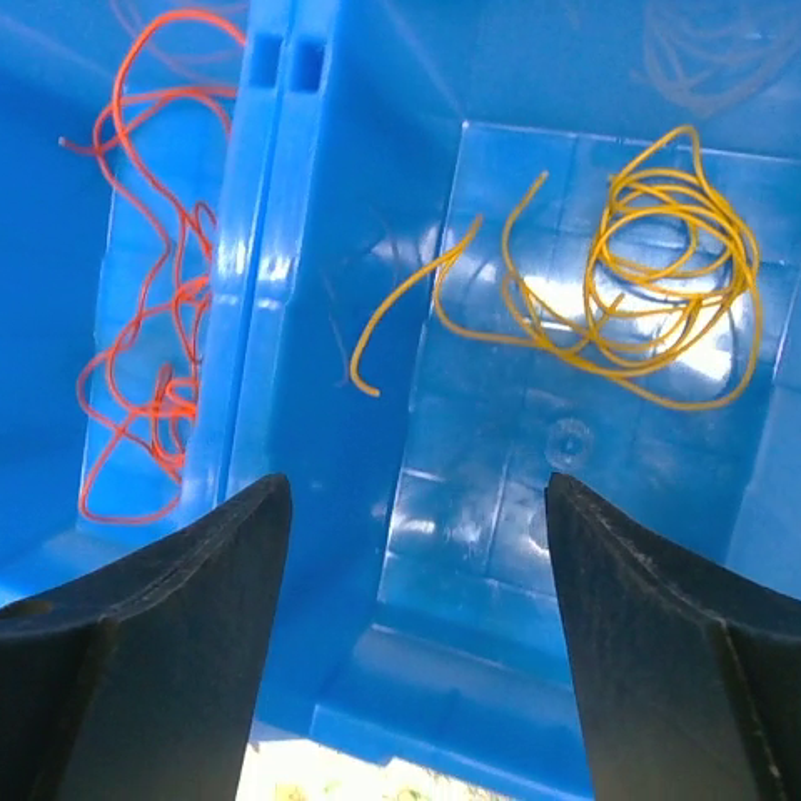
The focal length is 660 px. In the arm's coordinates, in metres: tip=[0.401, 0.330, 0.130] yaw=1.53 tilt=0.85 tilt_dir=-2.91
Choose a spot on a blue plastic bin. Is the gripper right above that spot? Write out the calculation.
Blue plastic bin: pixel (19, 259)
Going straight down, the gripper lands at: (499, 441)
Error right in the picture ≈ -0.179 m
Error up in the picture ≈ 0.069 m
Picture right, in the arm's axes = (cos(yaw), sin(yaw)) = (cos(1.53), sin(1.53)) = (0.041, 0.999)
Picture up, in the arm's axes = (-sin(yaw), cos(yaw)) = (-0.999, 0.041)
Move = error right × picture right + error up × picture up = -0.179 × (0.041, 0.999) + 0.069 × (-0.999, 0.041) = (-0.076, -0.176) m
Target = tip + move = (0.401, 0.330) + (-0.076, -0.176) = (0.325, 0.154) m
Length of the move = √((-0.076)² + (-0.176)²) = 0.192 m
Lined up (within 0.02 m)? 0.192 ≥ 0.02, so no
